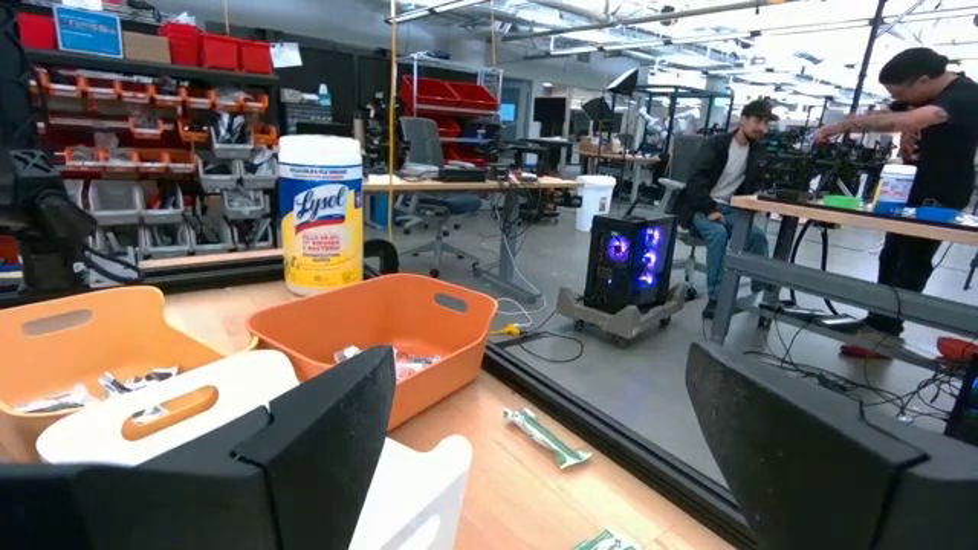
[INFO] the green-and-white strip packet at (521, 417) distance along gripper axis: 26.6 centimetres
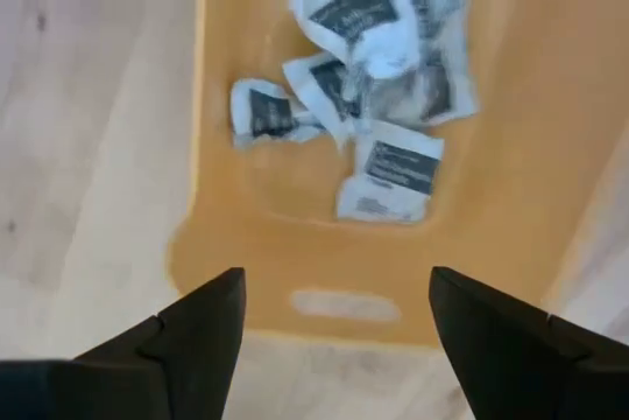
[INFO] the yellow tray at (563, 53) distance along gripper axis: 5.4 centimetres
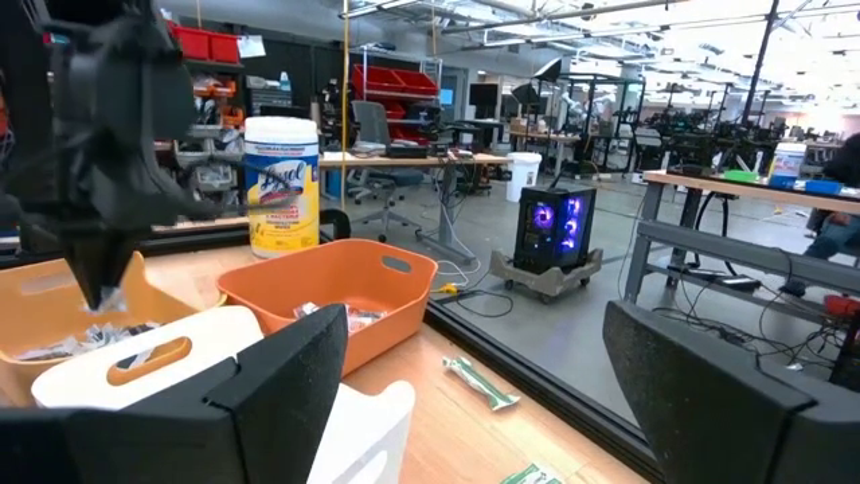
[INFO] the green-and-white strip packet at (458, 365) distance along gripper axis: 26.7 centimetres
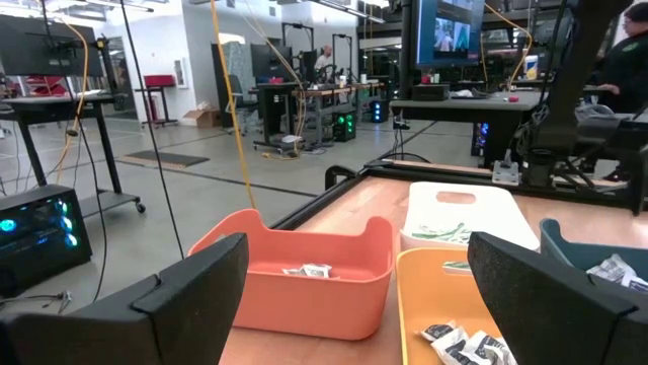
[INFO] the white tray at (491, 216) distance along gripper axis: 30.4 centimetres
